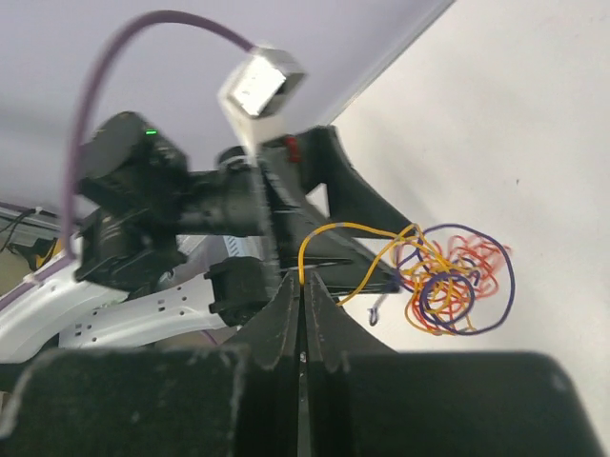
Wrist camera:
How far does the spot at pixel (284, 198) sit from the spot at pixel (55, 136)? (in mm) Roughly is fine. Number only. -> 513
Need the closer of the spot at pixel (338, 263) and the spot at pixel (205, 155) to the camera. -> spot at pixel (338, 263)
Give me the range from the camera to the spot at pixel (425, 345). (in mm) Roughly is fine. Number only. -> 438
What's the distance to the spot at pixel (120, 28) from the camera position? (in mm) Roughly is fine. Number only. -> 481
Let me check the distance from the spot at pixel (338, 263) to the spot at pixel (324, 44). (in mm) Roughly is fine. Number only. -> 494
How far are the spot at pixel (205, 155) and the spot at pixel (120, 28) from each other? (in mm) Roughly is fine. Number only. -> 250
